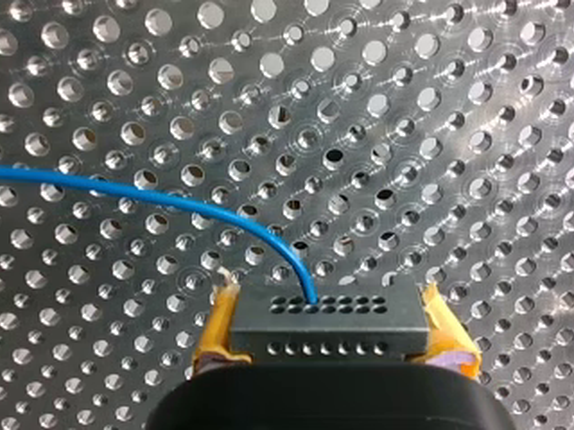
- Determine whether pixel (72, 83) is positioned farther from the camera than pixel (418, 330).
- Yep.
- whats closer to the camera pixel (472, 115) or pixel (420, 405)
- Pixel (420, 405).
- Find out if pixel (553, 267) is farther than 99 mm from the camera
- Yep.
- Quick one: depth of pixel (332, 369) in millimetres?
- Around 83 mm.
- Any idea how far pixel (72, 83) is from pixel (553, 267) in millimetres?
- Around 218 mm.
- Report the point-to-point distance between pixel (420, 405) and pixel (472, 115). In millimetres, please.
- Around 166 mm.
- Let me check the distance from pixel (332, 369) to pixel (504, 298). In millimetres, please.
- Around 188 mm.
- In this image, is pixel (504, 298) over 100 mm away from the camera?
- Yep.
